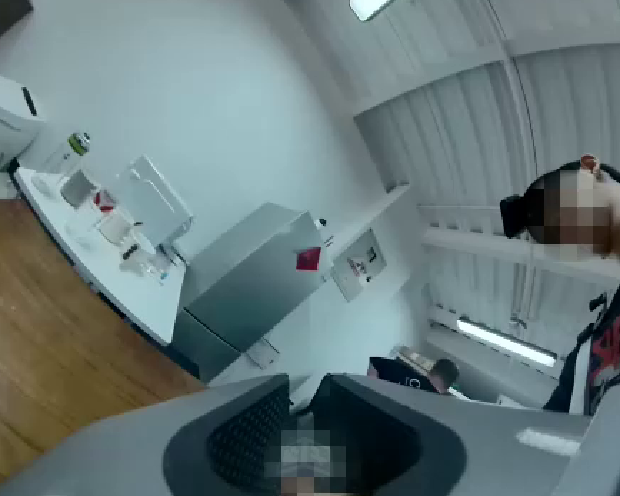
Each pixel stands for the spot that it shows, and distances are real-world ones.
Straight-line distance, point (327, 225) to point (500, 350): 3.1 meters.
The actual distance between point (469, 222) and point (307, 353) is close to 2.1 meters.
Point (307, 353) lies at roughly 1.9 meters from the camera.
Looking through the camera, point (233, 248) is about 1.2 meters away.
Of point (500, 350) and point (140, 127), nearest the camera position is point (140, 127).
